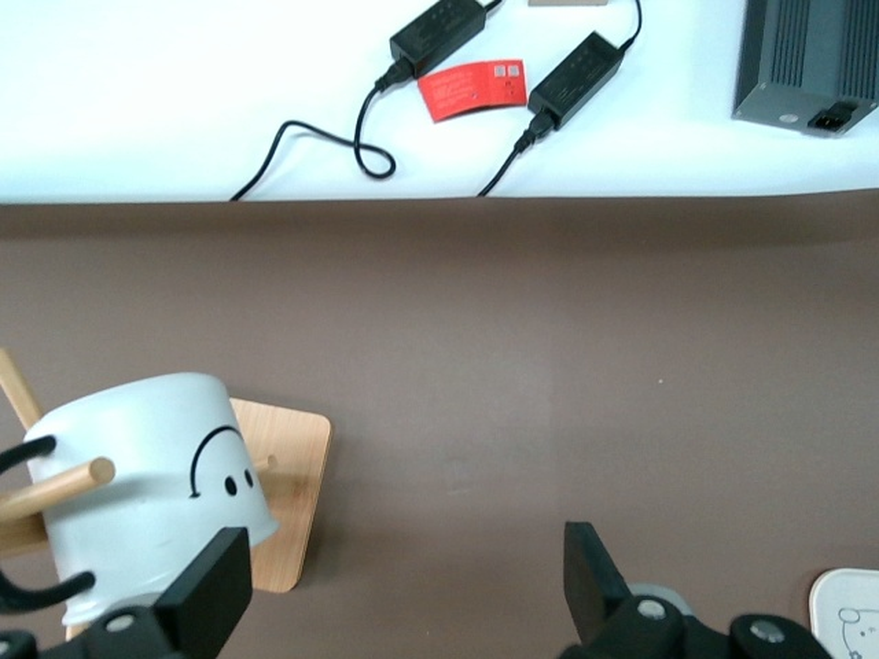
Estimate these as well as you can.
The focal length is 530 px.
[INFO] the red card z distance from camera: 59 cm
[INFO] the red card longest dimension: 11 cm
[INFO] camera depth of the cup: 23 cm
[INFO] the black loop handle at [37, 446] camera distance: 22 cm
